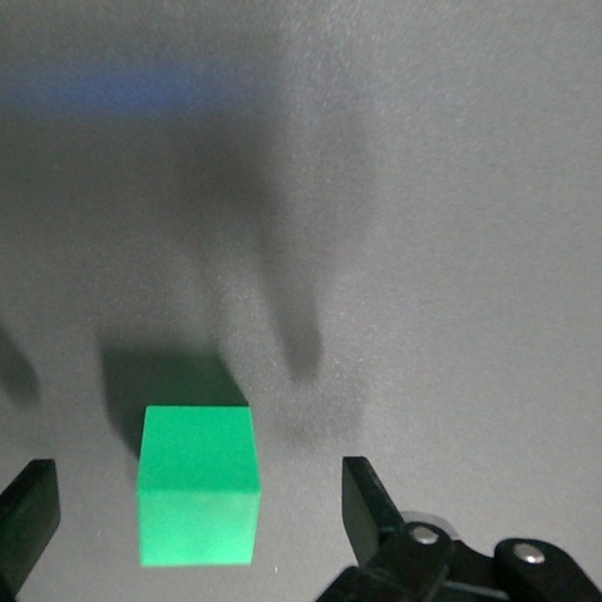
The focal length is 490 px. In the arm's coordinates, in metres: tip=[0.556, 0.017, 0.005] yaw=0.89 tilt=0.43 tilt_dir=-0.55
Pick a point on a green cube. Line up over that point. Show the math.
Green cube: at (198, 488)
Going straight down, the gripper lands at: (201, 490)
Offset right in the picture ~ 0.000 m
Offset up in the picture ~ 0.023 m
Picture right, in the arm's axes = (cos(yaw), sin(yaw)) = (cos(0.89), sin(0.89)) = (0.629, 0.777)
Picture up, in the arm's axes = (-sin(yaw), cos(yaw)) = (-0.777, 0.629)
Move = offset right * picture right + offset up * picture up = 0.000 * (0.629, 0.777) + 0.023 * (-0.777, 0.629) = (-0.018, 0.014) m
New position = tip + move = (0.556, 0.017) + (-0.018, 0.014) = (0.538, 0.031) m
Length of the move = sqrt((-0.018)**2 + 0.014**2) = 0.023 m
Lined up before moving (within 0.02 m)? 0.023 >= 0.02, so no
